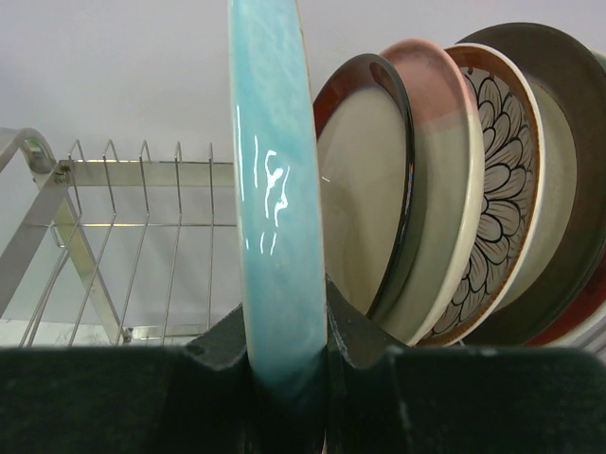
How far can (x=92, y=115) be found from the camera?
1.176 feet

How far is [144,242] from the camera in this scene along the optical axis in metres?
0.491

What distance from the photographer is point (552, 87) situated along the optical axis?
0.196 m

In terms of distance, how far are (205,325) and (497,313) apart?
48.9 centimetres

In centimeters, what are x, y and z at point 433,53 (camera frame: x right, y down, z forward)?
(7.0, -9.3, 19.6)

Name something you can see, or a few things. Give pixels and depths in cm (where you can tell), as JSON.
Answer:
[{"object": "dark-rimmed plate", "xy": [365, 180]}, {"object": "floral plate", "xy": [502, 180], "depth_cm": 21.3}, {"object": "big dark brown plate", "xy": [559, 142], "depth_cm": 18.9}, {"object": "pink-and-cream plate", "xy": [440, 189], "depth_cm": 17.9}, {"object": "light-blue plate", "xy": [270, 189], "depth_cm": 7.3}]

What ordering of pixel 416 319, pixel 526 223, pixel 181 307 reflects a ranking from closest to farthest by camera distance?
pixel 526 223
pixel 416 319
pixel 181 307

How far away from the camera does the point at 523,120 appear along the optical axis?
0.625ft

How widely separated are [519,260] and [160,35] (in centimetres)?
31.9

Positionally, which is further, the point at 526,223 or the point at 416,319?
the point at 416,319

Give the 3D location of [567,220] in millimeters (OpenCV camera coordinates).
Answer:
(133, -4, 183)

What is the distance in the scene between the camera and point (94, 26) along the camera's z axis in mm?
307

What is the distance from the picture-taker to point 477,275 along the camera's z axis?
0.712 feet

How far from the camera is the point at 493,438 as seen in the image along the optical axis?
0.029 m

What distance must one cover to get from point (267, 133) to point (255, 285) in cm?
3.0

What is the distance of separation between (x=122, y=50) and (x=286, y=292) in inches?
13.19

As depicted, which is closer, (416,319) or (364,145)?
(416,319)

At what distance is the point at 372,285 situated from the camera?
0.195m
